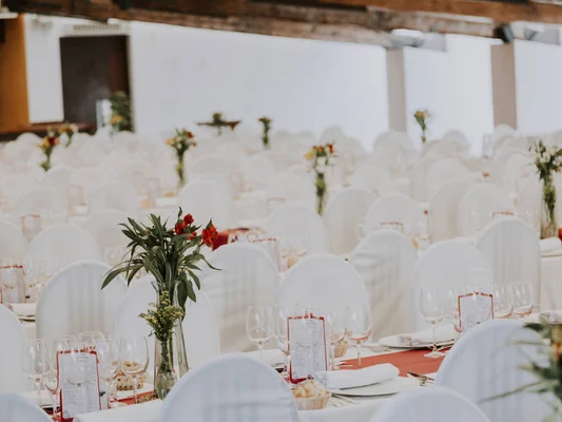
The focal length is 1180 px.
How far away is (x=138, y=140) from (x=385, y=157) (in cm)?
518

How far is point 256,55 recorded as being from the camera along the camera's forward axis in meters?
22.9

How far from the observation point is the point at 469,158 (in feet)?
42.5

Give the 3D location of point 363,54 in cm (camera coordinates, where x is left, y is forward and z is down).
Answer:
(-162, 2328, -308)

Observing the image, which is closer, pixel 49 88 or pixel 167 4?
pixel 167 4

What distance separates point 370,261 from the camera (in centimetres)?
578

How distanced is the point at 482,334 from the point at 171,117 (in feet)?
64.1

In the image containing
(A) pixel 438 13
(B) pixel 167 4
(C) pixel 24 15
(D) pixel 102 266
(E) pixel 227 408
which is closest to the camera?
(E) pixel 227 408

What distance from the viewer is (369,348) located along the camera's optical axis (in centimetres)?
433

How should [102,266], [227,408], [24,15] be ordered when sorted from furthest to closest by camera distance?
[24,15], [102,266], [227,408]

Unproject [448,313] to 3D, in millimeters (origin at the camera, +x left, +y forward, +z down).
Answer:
(-585, 4127, 359)

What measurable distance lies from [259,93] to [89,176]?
12.3m

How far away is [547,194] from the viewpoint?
7.15 metres

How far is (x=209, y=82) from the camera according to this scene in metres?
22.7

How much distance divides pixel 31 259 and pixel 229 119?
17.3 meters

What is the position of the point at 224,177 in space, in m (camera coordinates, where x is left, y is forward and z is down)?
(0.51, 10.62, -0.30)

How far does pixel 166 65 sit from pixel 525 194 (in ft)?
49.0

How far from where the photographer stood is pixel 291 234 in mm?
7101

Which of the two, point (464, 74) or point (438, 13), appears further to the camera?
point (464, 74)

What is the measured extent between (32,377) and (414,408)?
4.80 ft

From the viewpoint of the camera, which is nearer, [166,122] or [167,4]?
[167,4]

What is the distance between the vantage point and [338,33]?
781 inches

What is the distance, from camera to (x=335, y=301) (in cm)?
493
